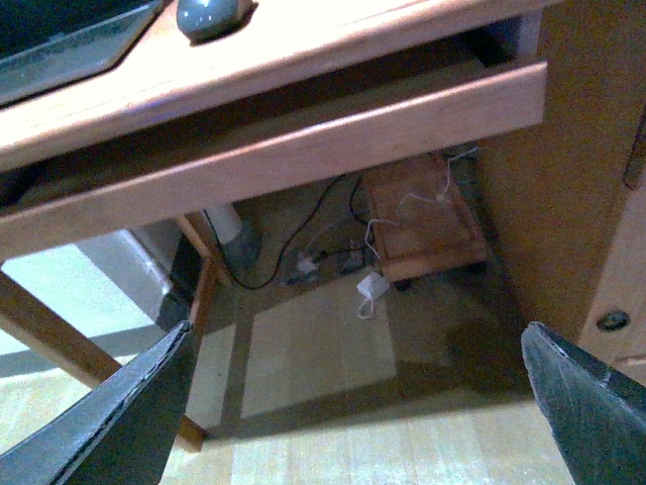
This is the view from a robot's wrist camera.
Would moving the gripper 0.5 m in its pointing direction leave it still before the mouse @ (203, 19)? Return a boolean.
false

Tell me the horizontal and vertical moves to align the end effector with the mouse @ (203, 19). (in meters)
It needs 0.117 m left and 0.067 m up.

